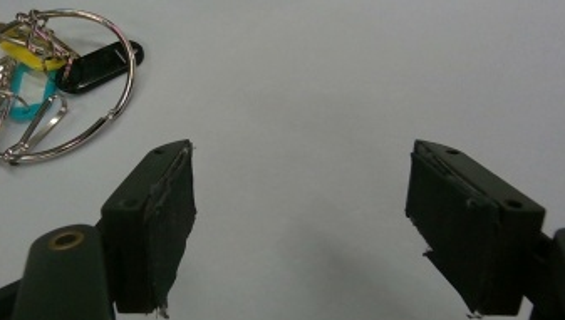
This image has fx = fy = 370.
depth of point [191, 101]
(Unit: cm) Looks like 18.0 cm.
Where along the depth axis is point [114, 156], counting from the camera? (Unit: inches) That's 6.4 in.
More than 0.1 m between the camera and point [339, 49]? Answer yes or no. yes
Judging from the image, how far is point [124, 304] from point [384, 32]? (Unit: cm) Estimated: 18.9 cm.
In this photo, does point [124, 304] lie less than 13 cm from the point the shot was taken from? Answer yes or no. yes
